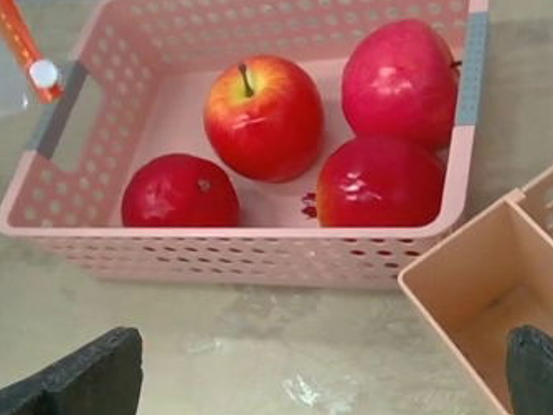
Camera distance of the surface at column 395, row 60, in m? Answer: Looks like 0.379 meters.
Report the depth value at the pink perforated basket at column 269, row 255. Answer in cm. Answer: 36.7 centimeters from the camera.
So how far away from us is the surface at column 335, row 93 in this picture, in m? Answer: 0.484 meters.
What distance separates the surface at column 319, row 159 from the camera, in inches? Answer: The depth is 17.8 inches.
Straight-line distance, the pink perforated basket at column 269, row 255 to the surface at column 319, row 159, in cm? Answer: 10.9 centimeters or so.
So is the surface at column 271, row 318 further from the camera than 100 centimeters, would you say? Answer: No.
